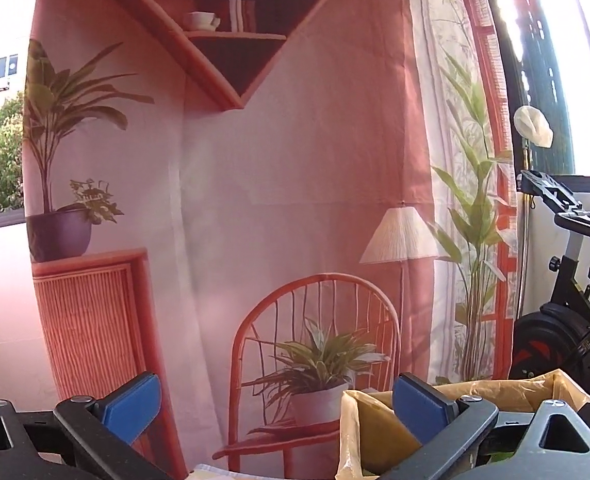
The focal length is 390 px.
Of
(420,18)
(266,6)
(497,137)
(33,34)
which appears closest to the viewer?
(33,34)

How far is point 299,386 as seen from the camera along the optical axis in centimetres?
76.1

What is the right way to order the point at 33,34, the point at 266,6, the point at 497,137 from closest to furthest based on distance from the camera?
the point at 33,34, the point at 266,6, the point at 497,137

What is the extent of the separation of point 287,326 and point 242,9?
0.643 meters

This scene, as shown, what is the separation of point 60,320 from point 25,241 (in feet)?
1.339

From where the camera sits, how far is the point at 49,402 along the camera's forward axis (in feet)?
2.711

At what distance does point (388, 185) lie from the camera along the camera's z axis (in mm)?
826

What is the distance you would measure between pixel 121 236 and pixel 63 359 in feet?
0.795

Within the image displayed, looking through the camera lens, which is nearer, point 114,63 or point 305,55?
point 114,63

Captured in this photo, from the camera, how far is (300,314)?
75.2 cm

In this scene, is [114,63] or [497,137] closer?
[114,63]

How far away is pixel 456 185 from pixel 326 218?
39.7cm

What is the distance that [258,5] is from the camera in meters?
0.681

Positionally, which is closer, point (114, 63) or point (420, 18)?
point (114, 63)

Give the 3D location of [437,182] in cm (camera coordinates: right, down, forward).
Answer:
(34.6, -14.6, 89.0)

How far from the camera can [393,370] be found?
867 mm

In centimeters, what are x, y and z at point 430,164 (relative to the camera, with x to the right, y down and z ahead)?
(32.4, -18.7, 87.8)

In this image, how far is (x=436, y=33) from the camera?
2.928 feet

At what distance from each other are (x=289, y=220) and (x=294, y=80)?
0.281 meters

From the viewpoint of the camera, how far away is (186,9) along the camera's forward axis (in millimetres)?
628

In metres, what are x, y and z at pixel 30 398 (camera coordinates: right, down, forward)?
(-0.725, 0.414, 0.806)

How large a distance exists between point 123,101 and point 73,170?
0.147 meters

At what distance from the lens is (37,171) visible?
0.537 meters
